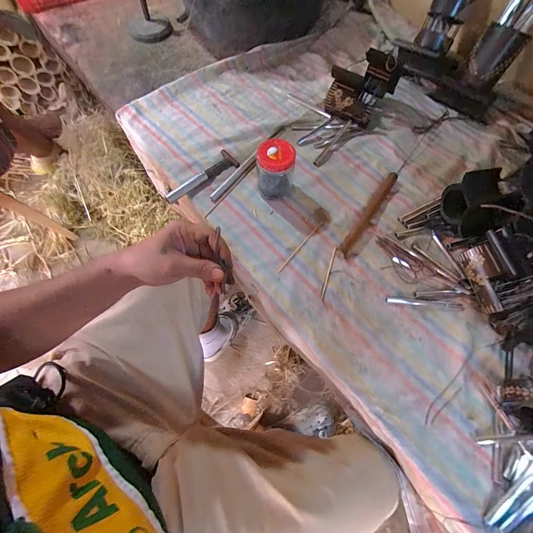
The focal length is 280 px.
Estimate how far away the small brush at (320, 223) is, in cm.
51.2
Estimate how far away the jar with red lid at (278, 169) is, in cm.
50.2
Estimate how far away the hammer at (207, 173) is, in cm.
53.9
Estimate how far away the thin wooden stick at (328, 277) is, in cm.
47.8
